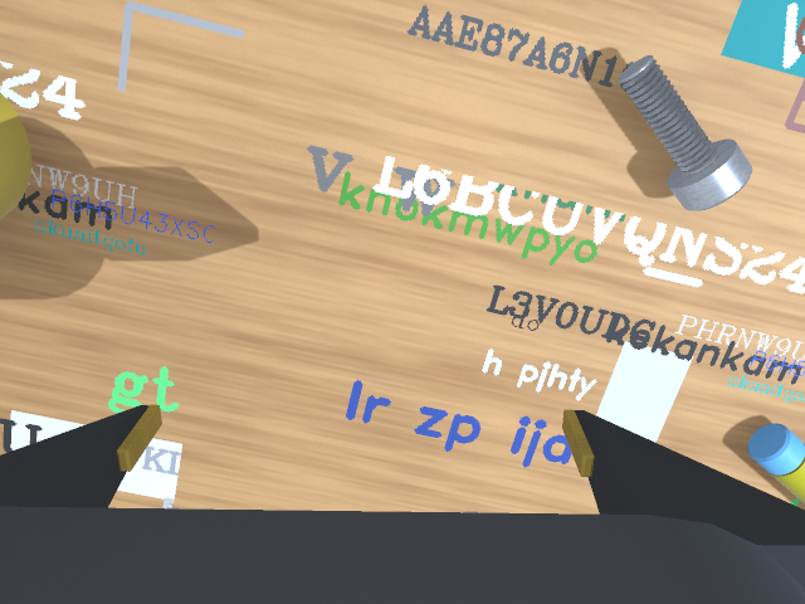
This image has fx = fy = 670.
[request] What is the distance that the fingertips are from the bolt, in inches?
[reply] 5.3 in
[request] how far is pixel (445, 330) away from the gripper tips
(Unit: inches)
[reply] 4.3 in
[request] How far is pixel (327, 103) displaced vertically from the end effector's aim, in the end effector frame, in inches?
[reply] up: 2.1 in
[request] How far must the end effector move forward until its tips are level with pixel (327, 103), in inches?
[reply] 4.0 in
